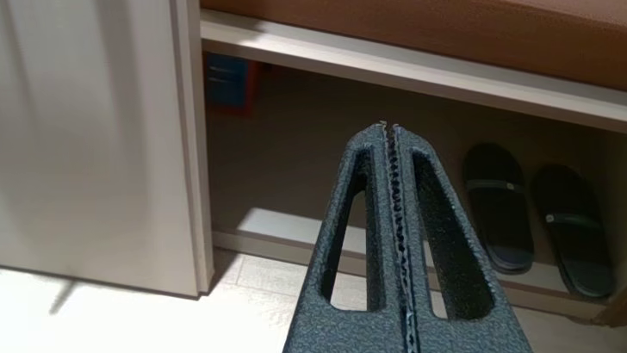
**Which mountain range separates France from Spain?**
The Pyrenees

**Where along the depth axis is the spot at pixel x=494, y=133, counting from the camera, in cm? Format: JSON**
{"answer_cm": 108.4}

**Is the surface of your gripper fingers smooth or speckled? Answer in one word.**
Speckled

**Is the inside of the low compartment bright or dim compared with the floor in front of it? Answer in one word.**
Dim

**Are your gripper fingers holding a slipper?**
No, your gripper fingers are closed with no slipper in them.

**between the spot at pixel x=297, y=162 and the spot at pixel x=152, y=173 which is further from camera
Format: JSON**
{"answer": "spot at pixel x=297, y=162"}

